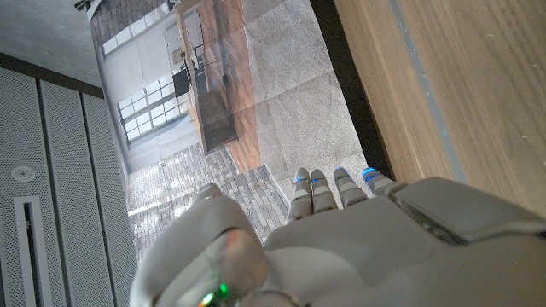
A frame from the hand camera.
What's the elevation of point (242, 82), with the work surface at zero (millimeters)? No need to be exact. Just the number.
312
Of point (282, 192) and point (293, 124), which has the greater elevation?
point (282, 192)
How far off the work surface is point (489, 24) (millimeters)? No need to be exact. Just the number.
0
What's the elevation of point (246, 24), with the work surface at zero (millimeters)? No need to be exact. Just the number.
254
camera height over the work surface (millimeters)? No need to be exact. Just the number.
157
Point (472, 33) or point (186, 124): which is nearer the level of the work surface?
point (472, 33)
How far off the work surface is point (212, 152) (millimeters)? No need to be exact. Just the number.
461
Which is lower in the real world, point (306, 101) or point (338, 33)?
point (338, 33)
